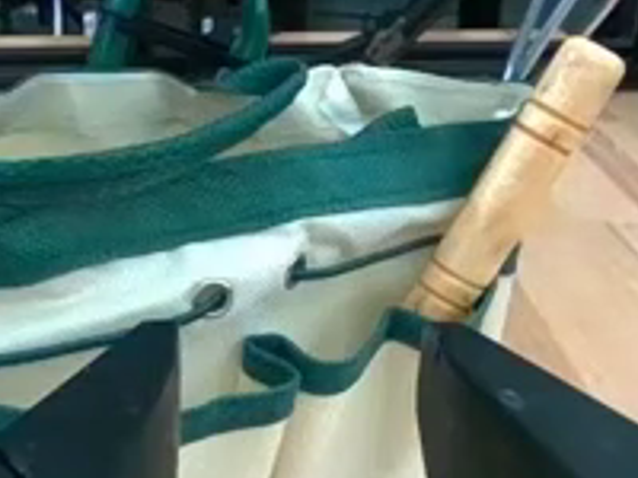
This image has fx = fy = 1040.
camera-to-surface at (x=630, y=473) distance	7.5 cm
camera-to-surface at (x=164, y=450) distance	8.8 cm
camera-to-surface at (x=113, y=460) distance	7.1 cm
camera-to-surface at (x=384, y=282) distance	27.5 cm
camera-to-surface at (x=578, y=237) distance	56.6 cm
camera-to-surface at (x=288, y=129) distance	29.1 cm
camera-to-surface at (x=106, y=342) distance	23.9 cm
